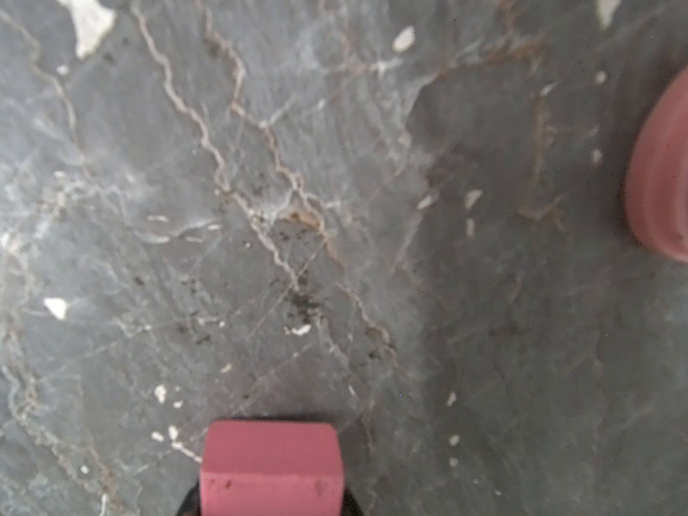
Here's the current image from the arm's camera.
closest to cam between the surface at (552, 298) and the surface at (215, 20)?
The surface at (215, 20).

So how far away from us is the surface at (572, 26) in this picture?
9 cm.

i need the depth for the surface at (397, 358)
10 cm.

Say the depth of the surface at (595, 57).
9 cm.

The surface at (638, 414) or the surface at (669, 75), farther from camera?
The surface at (638, 414).

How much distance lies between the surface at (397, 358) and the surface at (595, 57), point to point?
7 cm.

